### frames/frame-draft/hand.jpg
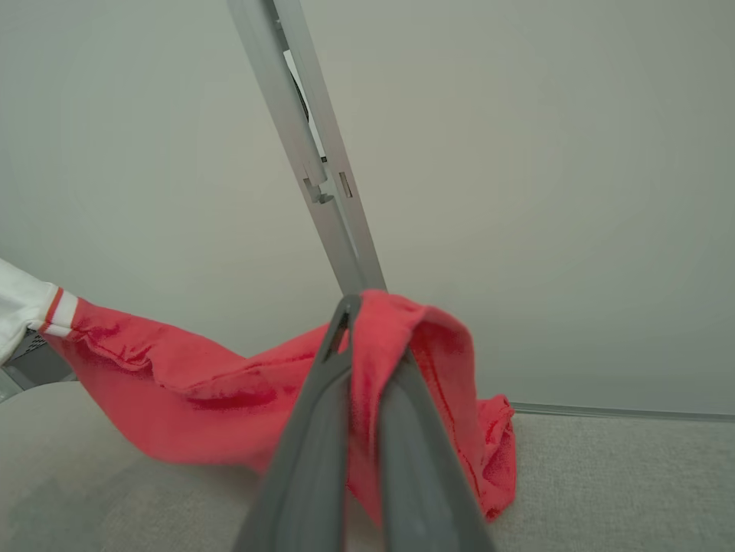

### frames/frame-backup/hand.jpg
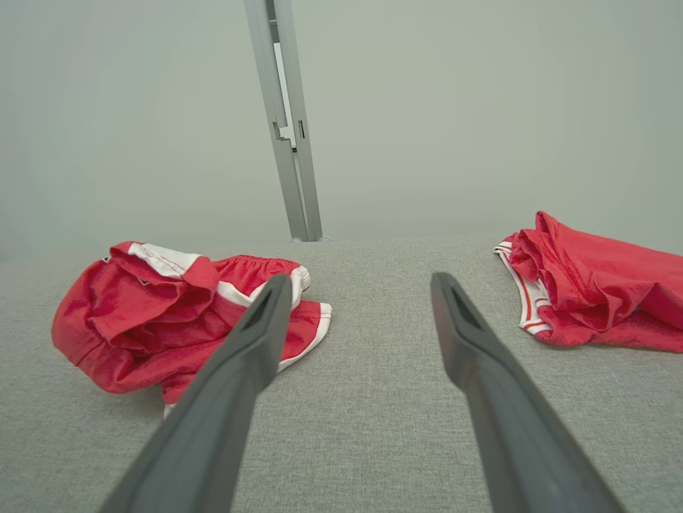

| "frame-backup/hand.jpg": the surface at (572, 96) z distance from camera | 64 centimeters |
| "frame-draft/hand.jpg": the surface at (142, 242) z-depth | 63 centimeters |
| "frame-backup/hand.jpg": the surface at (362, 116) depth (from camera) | 70 centimeters |
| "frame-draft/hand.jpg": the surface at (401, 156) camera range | 44 centimeters |
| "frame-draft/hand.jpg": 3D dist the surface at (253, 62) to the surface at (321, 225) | 21 centimeters |
